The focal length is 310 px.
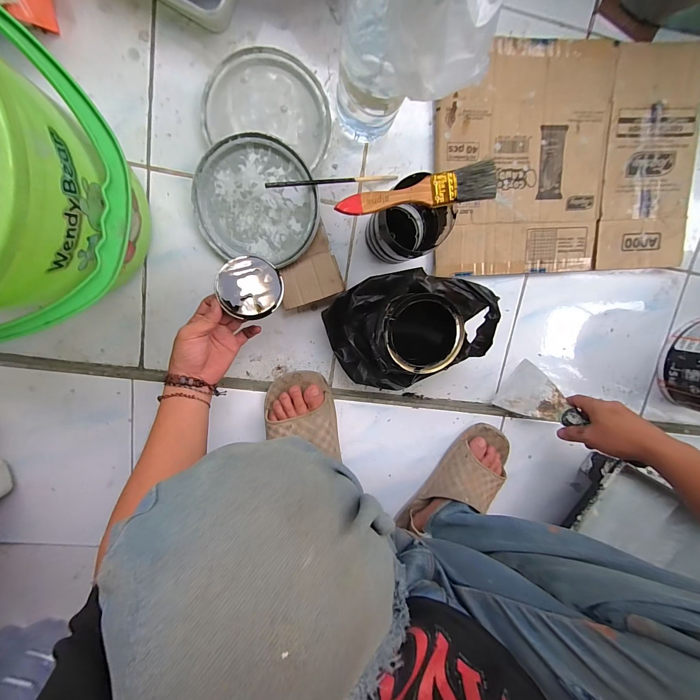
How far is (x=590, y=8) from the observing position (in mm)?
459

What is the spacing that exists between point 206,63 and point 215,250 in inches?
9.95

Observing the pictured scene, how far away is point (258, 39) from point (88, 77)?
23.6 cm

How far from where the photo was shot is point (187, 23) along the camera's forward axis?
42.0 centimetres

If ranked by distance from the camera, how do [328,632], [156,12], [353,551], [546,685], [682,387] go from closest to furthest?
[328,632] < [353,551] < [546,685] < [156,12] < [682,387]

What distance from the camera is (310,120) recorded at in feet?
1.465

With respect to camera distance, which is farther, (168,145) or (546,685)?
(168,145)

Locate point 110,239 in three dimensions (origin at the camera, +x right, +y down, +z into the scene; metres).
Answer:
(-0.259, -0.119, 0.335)

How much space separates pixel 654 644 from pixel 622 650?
0.023m

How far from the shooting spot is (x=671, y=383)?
1.867 feet

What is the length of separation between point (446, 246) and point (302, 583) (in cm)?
48.0

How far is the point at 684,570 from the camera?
2.077ft

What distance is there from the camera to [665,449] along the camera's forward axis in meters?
0.359

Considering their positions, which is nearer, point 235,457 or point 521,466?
point 235,457

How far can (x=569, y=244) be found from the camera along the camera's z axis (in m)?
0.513

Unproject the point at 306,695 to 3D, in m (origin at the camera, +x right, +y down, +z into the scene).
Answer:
(-0.014, 0.112, 0.101)

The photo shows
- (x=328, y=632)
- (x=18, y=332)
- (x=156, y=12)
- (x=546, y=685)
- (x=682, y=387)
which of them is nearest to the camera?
(x=328, y=632)

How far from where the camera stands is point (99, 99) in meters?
0.425

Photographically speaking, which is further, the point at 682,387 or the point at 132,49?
the point at 682,387

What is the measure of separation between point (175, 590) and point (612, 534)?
0.771 m

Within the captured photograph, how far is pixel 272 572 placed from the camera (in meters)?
0.111

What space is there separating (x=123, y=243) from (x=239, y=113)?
255 mm

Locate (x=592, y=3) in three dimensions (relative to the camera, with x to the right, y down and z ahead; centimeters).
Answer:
(35.7, -51.1, 45.8)
